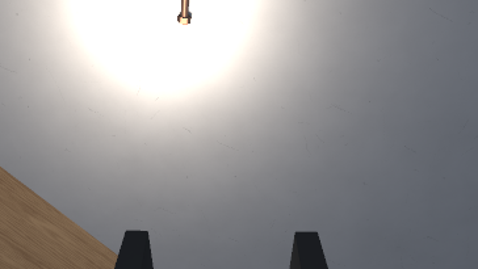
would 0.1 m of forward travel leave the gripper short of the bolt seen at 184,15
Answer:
Yes
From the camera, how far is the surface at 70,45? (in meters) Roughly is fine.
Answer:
About 0.36 m.
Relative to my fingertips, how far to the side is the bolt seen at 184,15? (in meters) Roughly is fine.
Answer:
It's 0.03 m left.
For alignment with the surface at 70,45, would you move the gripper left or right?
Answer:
Pretty sure it's left.
